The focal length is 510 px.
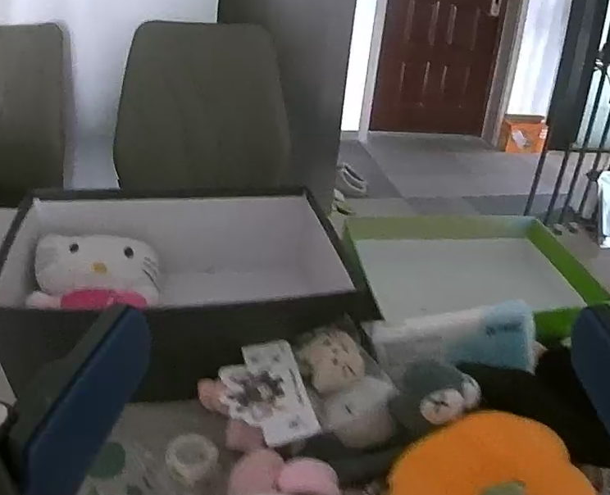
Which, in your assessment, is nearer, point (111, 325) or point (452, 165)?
point (111, 325)

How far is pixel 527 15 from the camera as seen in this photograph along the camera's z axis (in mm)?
2799

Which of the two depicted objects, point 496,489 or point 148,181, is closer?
point 496,489

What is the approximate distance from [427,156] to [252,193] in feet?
8.498

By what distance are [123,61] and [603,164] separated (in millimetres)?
2308

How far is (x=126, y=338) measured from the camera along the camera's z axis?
0.337ft

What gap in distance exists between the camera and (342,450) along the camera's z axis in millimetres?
344

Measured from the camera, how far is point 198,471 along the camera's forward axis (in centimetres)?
34.4

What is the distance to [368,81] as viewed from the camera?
2929mm

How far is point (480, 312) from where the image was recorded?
0.411 m

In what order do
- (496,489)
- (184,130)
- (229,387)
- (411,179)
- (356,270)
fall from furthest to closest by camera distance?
1. (411,179)
2. (184,130)
3. (356,270)
4. (229,387)
5. (496,489)

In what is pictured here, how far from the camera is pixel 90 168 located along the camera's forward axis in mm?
1363

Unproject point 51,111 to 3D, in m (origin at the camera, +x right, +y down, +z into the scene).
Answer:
(-0.628, -0.305, 1.085)

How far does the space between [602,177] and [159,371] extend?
2.324 metres

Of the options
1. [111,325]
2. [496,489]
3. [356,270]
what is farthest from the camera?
[356,270]

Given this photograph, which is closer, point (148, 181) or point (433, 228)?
point (433, 228)

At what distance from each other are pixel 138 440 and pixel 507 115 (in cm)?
335.0

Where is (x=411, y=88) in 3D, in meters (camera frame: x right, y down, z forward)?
(0.683, -1.022, 3.090)

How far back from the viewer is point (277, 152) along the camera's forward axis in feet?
4.250

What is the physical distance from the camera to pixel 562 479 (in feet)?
0.883

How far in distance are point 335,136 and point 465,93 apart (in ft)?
6.856

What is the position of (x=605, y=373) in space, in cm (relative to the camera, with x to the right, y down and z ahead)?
(5.9, 2.8, 8.6)

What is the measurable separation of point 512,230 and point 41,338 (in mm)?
574
